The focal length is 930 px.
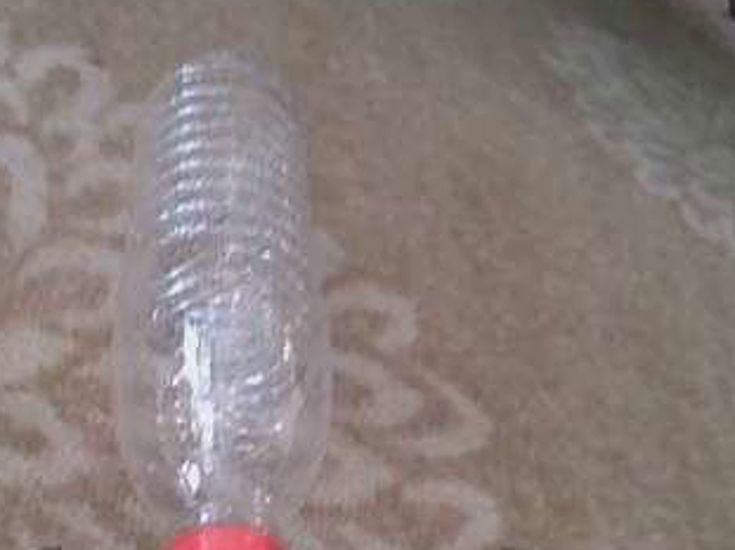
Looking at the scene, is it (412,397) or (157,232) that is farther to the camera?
(412,397)

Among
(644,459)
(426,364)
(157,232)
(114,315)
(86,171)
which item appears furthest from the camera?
(644,459)

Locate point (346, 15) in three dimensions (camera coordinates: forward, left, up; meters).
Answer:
(0.618, 0.015, 0.168)

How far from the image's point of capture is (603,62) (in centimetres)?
86.7

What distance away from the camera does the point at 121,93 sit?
0.404m

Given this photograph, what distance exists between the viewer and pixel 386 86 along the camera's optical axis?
0.567m

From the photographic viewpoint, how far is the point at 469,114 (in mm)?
602

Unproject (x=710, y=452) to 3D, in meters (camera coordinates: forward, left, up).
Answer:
(0.452, -0.159, -0.084)

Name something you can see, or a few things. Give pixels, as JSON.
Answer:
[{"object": "clear plastic bottle", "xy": [230, 315]}]

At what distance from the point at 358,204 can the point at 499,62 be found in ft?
1.024

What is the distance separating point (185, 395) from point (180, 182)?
0.082m

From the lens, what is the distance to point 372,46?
60.2 cm

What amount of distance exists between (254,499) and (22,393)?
0.085m

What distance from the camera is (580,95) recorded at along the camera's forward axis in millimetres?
756

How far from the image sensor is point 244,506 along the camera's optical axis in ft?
0.711

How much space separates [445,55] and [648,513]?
0.376 meters

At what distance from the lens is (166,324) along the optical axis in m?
0.249

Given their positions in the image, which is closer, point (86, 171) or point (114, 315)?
point (114, 315)
